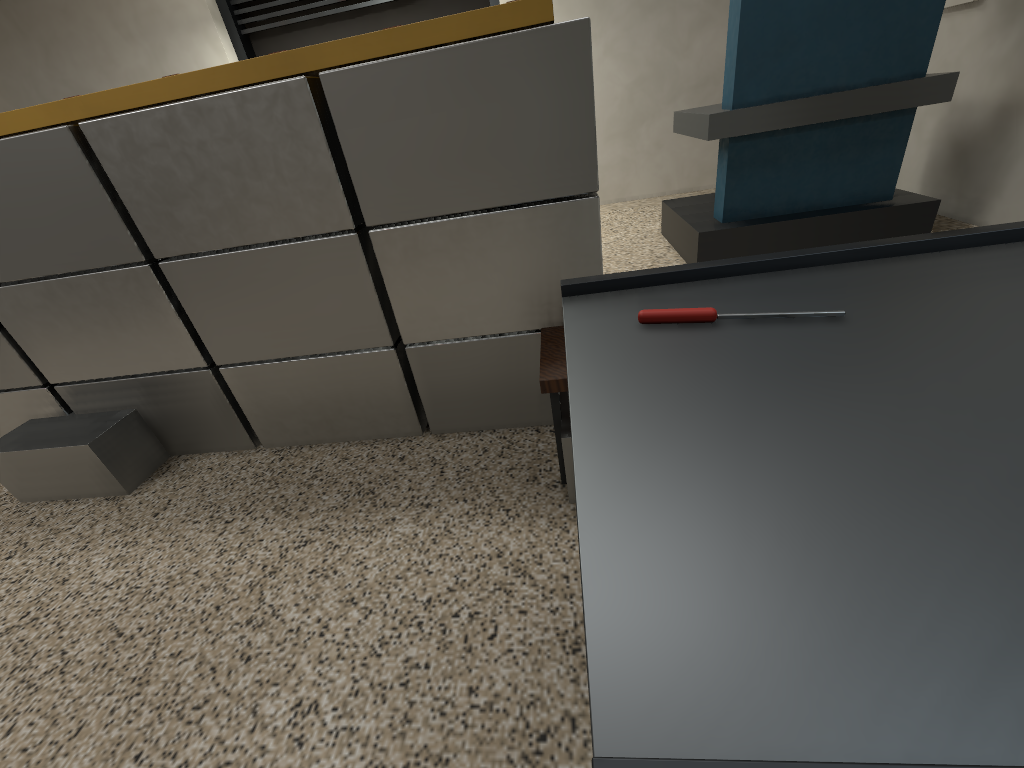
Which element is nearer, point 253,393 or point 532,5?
point 532,5

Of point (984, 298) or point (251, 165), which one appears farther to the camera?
point (251, 165)

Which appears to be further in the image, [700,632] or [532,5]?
[532,5]

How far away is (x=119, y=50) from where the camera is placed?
5224 millimetres

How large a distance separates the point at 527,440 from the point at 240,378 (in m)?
1.299

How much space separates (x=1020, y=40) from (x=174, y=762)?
531.9cm

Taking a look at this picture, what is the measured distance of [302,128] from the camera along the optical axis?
4.724 ft

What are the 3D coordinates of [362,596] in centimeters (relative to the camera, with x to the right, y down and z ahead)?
(-47.1, 66.9, 141.1)

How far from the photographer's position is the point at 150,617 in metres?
1.468

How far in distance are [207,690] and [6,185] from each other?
6.131ft

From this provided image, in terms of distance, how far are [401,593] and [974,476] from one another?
1366mm

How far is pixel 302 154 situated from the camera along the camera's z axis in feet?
4.859

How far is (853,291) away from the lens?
846 mm

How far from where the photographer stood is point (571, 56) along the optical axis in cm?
129.3

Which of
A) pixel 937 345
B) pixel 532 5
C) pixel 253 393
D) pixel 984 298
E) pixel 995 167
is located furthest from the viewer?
pixel 995 167

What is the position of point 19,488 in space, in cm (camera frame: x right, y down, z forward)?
(-228.7, 48.5, 208.0)

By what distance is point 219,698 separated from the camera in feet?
3.974

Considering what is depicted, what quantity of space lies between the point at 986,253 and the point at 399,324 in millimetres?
1659

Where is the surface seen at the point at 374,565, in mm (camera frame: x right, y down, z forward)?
(-462, 610, 1505)

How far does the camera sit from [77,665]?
136.1cm

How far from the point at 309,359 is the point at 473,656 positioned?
133.1cm

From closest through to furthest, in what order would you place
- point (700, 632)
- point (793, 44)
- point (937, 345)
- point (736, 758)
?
1. point (736, 758)
2. point (700, 632)
3. point (937, 345)
4. point (793, 44)

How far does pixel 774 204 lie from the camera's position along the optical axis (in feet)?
10.194
